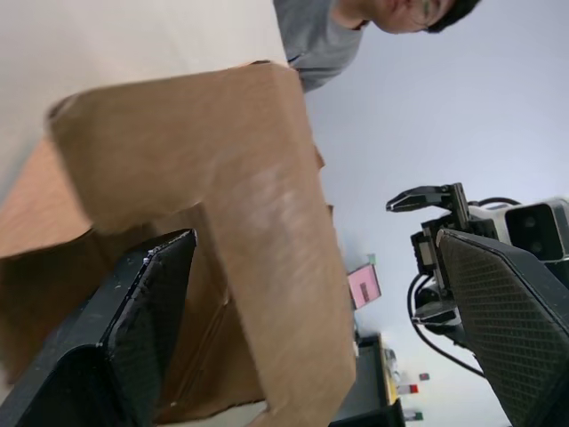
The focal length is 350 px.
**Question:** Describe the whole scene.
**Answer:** Brown cardboard, apparently part of an open box, fills much of the view between two black textured gripper fingers. A person in a grey top is at the upper edge, and another black and white robotic gripper with a cable is on the right. Behind the cardboard is a pale surface with a few small items on it, including something pink.

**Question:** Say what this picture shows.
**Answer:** A close-up from a gripper's camera shows a brown cardboard box between two dark fingers, with a person and another robotic gripper in the background.

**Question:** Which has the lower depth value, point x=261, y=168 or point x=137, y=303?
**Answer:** Point x=137, y=303 sits closer.

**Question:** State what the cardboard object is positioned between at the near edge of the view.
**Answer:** The cardboard is between the two dark gripper fingers.

